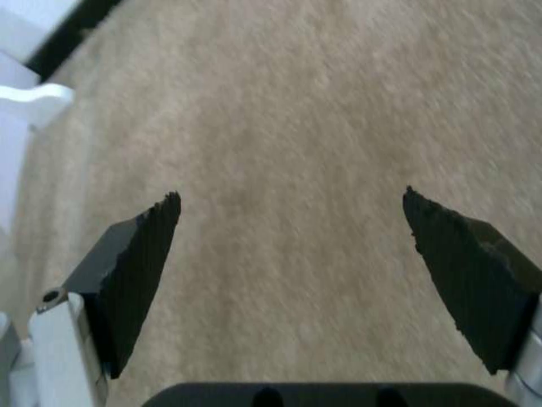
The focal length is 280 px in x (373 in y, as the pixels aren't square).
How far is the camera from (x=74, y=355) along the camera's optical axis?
60 millimetres

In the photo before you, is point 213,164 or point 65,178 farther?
point 65,178

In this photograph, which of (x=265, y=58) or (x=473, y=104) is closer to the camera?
(x=473, y=104)

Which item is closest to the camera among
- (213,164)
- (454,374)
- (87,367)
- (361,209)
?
(87,367)

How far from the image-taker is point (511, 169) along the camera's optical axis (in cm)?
22.7

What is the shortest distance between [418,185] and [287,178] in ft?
0.431

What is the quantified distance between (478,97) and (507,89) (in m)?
0.020

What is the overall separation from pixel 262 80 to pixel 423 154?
0.207 m

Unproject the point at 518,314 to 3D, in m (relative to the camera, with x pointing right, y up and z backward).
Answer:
(0.063, -0.021, -0.070)

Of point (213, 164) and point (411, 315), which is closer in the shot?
point (411, 315)

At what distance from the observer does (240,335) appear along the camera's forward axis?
0.295 meters

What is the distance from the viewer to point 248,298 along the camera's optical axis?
11.77 inches

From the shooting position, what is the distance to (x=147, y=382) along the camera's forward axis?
34.4 centimetres

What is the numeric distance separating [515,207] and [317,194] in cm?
16.5

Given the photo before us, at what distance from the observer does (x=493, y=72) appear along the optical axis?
0.813 feet

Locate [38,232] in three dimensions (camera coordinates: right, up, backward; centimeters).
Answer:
(-48.6, -4.3, -56.6)

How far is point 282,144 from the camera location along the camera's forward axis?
32.6cm

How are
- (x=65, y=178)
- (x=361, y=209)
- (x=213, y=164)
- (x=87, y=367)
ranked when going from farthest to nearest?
(x=65, y=178) > (x=213, y=164) > (x=361, y=209) > (x=87, y=367)

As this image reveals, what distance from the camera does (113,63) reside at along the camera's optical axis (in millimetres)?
560

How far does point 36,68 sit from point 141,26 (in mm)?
377

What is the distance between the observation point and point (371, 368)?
0.757 ft

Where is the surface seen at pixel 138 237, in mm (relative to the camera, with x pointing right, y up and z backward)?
(-45, -8, -91)

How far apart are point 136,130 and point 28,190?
14.19 inches
